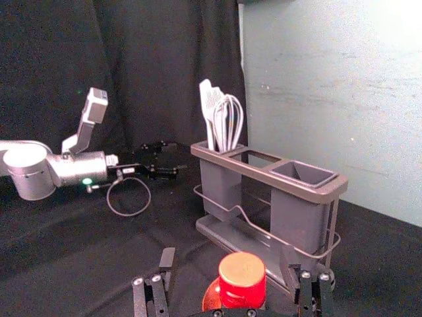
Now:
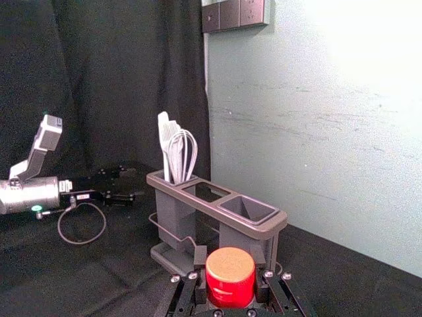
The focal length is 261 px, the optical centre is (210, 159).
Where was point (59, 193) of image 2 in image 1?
[107, 166]
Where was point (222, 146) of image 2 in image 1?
[259, 124]
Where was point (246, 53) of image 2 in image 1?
[285, 21]
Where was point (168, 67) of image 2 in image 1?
[202, 42]
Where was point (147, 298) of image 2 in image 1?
[196, 267]
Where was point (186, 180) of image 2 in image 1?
[232, 149]
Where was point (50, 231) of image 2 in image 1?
[100, 205]
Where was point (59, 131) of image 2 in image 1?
[105, 104]
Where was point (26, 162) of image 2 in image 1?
[76, 136]
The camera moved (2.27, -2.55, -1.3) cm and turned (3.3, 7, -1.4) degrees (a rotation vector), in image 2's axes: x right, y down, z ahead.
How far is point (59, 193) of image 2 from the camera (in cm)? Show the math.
In image 1: (107, 166)
Lens distortion: small
With the camera's turn undone = (107, 166) rotated by (-3.3, -7, 1.4) degrees = (67, 179)
Parallax in y = 179 - 193 = -14 px
Pixels from centre = 179 - 159 = 20 px
Depth = (focal length * move down - pixels from centre * move ahead) / parallax = (261 * (-2.55) - 20 * (-1.3)) / (-14) = (-665.55 - (-26)) / (-14) = -639.55 / (-14) = 45.7 cm
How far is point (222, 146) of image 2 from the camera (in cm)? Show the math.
In image 1: (259, 124)
Lens distortion: small
With the camera's turn undone = (259, 124) rotated by (-3.3, -7, 1.4) degrees = (227, 140)
Parallax in y = 140 - 146 = -6 px, too small to triangulate
Depth by eye ~ 109.2 cm
